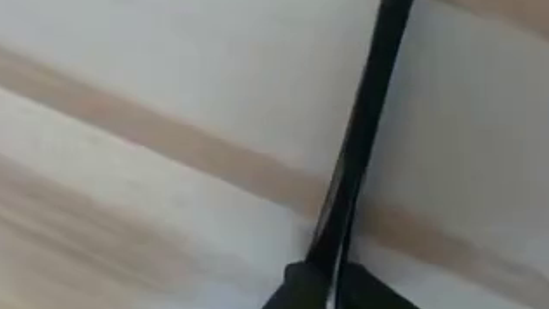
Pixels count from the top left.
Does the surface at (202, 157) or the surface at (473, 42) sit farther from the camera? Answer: the surface at (202, 157)
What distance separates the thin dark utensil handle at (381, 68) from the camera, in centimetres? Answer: 8.6 centimetres
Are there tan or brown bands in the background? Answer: Yes, tan-brown bands run across the pale background.
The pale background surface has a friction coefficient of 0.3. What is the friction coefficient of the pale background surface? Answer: The friction coefficient of the pale background surface is 0.3.
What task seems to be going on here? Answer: Holding a long, thin black object
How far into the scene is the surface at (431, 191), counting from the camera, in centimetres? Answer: 9.0 centimetres
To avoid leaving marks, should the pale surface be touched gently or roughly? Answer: Gently
